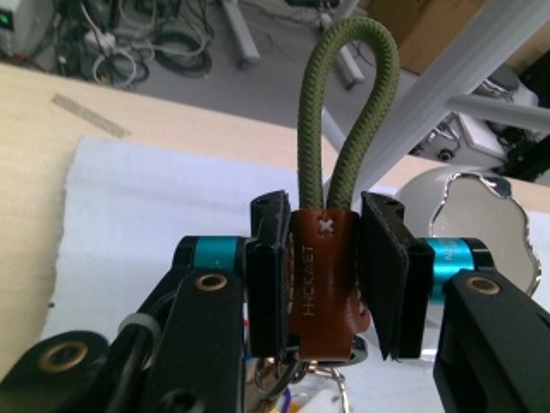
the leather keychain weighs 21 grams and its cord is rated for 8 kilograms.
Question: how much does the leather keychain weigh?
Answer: 21 grams

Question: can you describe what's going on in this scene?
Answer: a black gripper with teal parts is holding a brown leather keychain with a looped green cord over a table with a white sheet on it. a white rounded thing with a wavy silver rim sits on the right. cables and metal legs are on the floor in the background.

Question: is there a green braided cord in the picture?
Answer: yes, there is

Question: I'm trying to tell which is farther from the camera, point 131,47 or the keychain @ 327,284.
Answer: point 131,47

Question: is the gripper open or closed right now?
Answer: closed on the keychain

